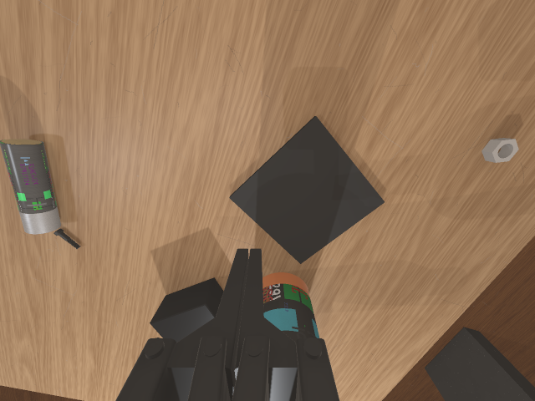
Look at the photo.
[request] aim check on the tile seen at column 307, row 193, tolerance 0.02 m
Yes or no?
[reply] no
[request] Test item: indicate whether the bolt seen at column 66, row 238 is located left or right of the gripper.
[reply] left
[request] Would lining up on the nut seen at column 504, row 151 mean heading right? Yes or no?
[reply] yes
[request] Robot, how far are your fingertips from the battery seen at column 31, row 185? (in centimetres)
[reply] 17.6 cm
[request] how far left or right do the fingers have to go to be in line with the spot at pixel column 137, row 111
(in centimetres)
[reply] left: 8.6 cm
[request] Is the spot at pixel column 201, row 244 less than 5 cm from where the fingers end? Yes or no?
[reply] no
